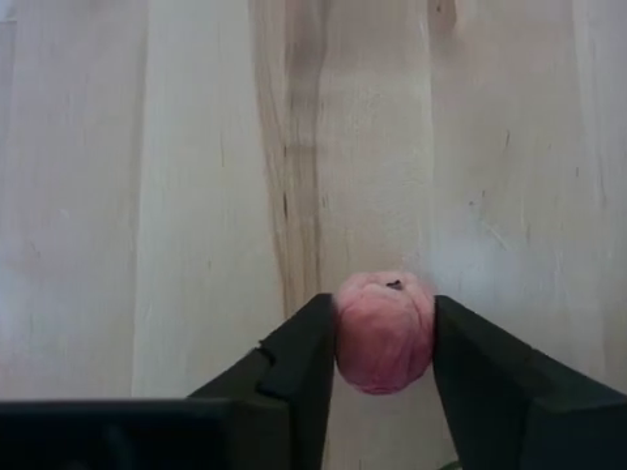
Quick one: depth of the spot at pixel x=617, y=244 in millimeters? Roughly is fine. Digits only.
97
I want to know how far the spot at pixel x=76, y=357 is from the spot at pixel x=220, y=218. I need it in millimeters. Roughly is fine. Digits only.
51
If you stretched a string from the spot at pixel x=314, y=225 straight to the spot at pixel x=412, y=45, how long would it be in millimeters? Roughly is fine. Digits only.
54
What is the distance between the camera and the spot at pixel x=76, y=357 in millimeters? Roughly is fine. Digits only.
111
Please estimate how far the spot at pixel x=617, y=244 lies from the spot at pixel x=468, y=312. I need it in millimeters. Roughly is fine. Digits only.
43
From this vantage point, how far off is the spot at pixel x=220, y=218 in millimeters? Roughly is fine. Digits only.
111
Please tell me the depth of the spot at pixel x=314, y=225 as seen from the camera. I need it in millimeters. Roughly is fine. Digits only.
107
